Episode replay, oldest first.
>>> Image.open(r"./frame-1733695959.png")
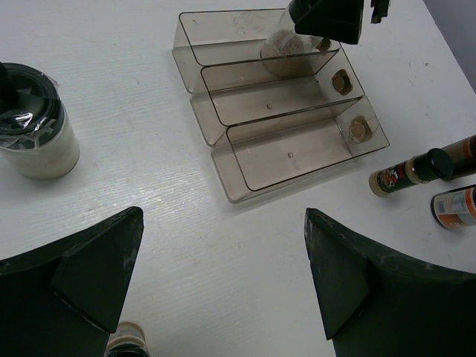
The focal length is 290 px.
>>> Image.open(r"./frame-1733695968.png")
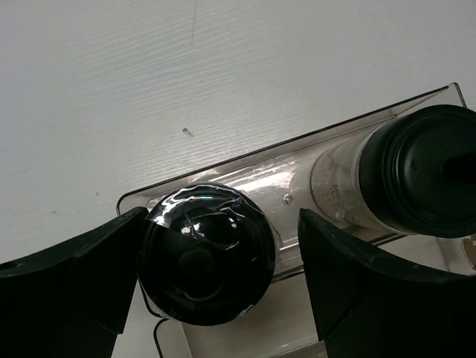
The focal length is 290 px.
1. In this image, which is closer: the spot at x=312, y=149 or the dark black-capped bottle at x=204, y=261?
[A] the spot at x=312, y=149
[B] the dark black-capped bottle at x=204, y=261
B
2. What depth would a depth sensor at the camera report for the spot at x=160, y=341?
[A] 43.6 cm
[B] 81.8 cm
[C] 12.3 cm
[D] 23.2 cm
D
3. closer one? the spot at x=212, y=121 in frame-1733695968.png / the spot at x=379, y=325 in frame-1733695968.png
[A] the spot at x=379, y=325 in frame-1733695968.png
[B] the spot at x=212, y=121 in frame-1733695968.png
A
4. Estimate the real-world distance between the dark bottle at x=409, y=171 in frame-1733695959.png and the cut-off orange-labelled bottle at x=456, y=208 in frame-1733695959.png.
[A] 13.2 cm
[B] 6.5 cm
A
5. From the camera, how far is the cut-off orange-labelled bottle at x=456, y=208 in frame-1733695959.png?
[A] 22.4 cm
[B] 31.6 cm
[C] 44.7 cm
C
